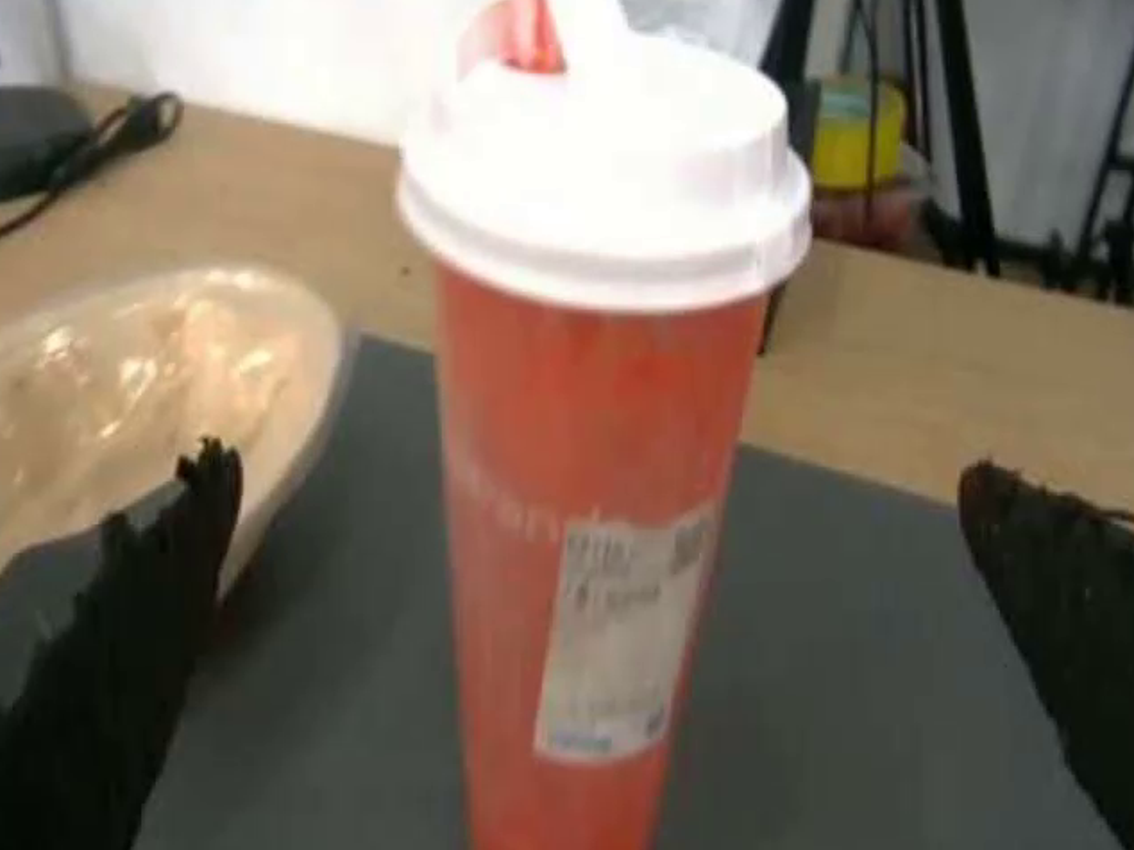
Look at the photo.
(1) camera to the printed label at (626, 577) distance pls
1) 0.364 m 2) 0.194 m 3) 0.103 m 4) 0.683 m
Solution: 2
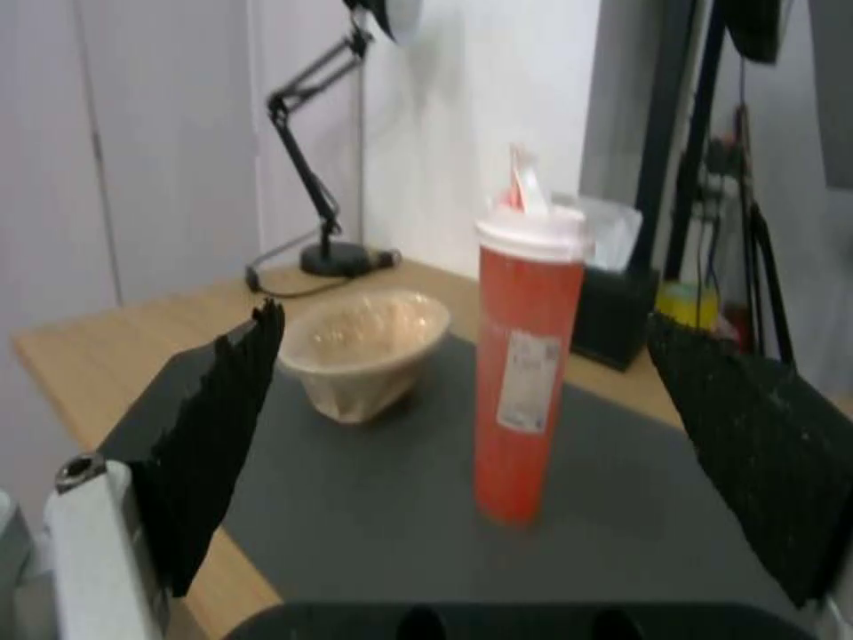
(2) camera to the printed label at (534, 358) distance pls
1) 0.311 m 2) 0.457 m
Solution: 1
